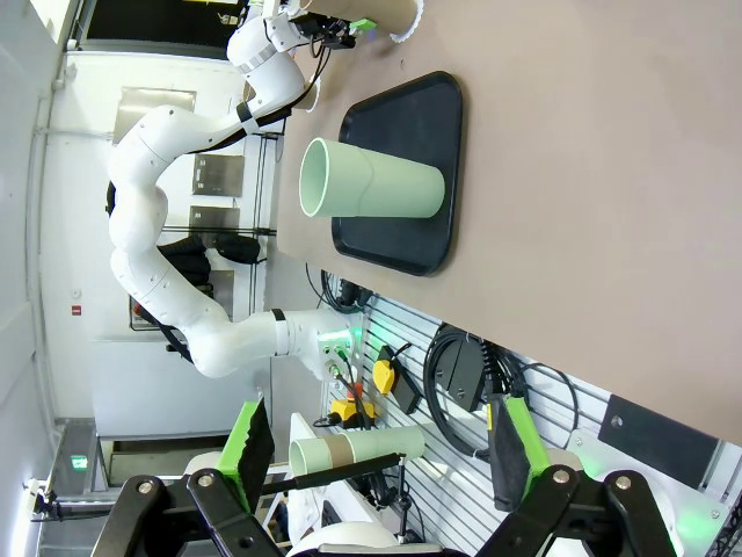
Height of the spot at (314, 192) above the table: 6 inches
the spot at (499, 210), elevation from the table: 0 inches
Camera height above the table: 13 inches
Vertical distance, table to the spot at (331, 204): 6 inches
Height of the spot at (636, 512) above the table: 9 inches
